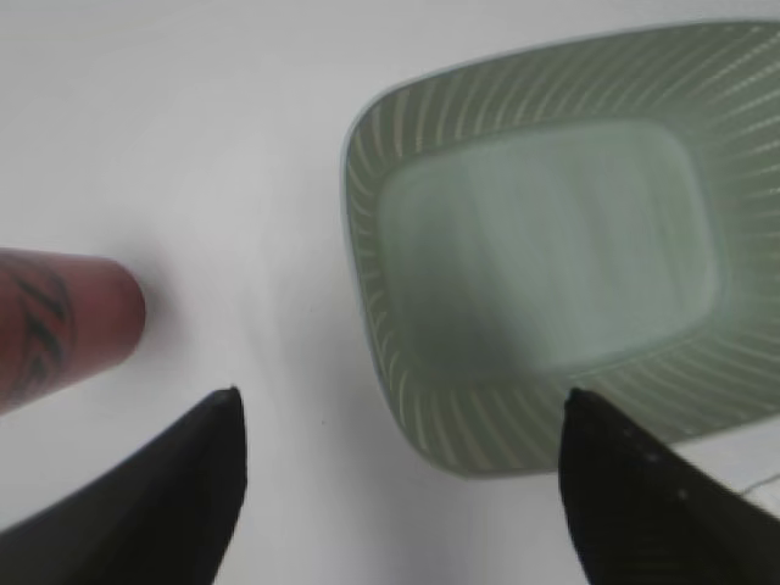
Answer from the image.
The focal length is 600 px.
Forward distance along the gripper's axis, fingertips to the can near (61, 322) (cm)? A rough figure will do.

10 centimeters

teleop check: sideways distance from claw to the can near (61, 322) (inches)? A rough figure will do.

left by 5 inches

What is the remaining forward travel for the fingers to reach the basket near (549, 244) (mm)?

195 millimeters

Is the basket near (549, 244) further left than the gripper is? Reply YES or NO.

NO

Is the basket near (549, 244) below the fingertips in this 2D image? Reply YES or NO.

NO

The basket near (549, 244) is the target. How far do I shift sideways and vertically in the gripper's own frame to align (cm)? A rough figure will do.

right by 8 centimeters, then down by 2 centimeters

